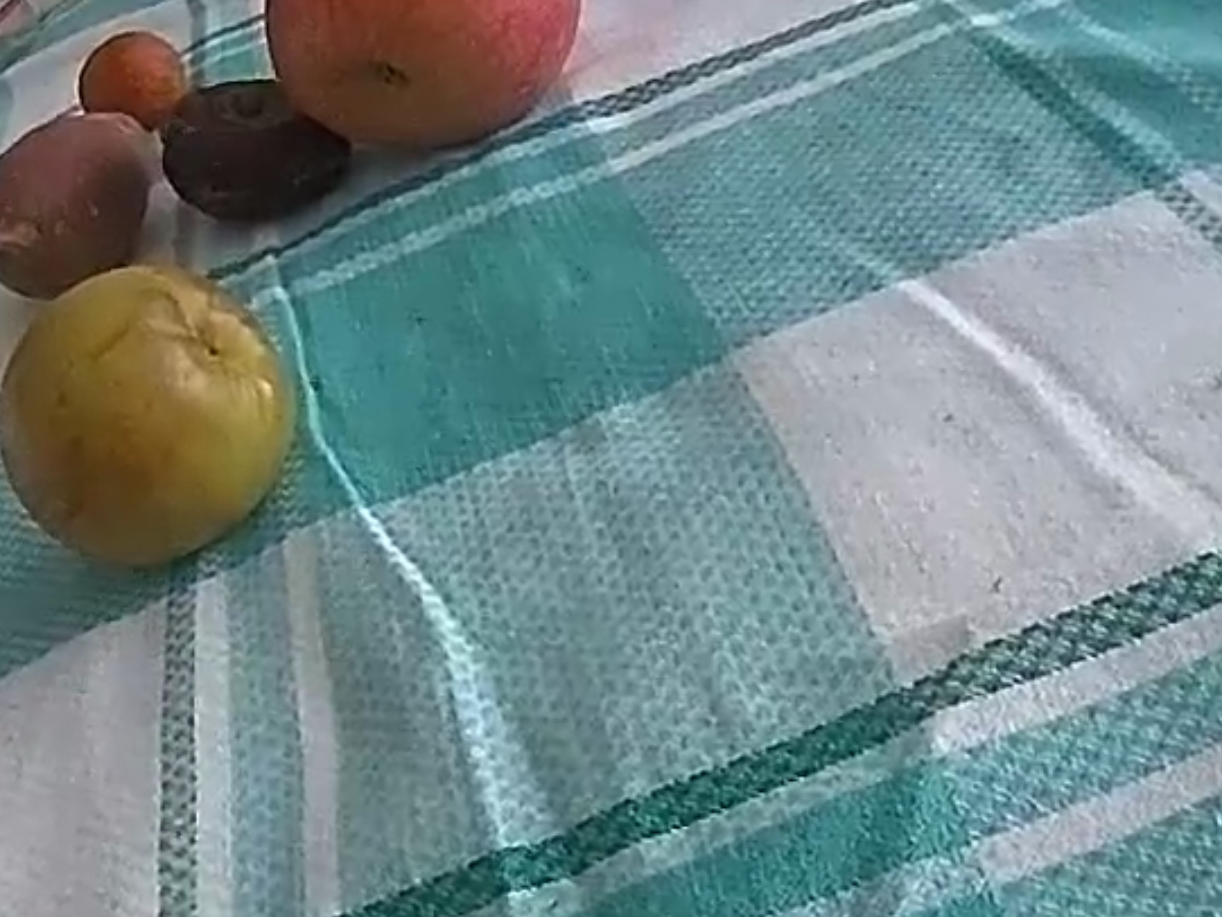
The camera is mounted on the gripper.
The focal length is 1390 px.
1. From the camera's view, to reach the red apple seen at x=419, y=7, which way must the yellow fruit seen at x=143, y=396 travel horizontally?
right
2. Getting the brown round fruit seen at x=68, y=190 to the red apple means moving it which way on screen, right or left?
right
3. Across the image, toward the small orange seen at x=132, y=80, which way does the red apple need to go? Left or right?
left
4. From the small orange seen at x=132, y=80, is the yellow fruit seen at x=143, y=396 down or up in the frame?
down
